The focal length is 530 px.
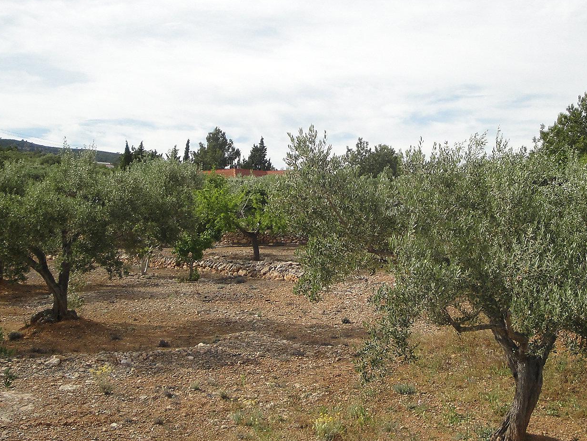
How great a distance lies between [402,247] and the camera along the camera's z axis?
34.1 feet

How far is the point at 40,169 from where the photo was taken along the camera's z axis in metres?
49.2

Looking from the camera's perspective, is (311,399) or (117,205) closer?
(311,399)

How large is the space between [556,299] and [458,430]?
6.14 m

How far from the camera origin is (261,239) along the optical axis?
50.6 meters

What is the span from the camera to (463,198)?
11.3 metres

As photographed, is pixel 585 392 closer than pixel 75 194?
Yes

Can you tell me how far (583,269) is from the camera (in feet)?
30.4

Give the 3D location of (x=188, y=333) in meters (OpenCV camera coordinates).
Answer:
(-4.23, 4.52, 22.83)

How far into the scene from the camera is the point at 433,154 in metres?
12.4

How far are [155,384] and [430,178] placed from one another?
10.8 meters

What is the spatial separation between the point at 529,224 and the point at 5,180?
2917 centimetres

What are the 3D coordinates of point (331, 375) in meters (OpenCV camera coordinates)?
(1.28, 4.97, 17.97)

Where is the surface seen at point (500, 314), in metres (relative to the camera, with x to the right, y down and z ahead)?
(4.13, 1.85, 10.58)

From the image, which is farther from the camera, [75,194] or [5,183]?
[5,183]

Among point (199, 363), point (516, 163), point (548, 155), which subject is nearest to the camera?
point (516, 163)

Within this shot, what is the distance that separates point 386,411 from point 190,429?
517 centimetres

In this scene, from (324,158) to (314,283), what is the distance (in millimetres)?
3254

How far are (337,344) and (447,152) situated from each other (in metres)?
11.4

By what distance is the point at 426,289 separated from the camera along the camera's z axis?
977 centimetres

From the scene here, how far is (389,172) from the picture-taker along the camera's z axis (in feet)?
50.7

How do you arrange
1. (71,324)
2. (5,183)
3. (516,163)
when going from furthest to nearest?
(5,183) → (71,324) → (516,163)

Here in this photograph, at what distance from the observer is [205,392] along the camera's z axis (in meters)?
16.7
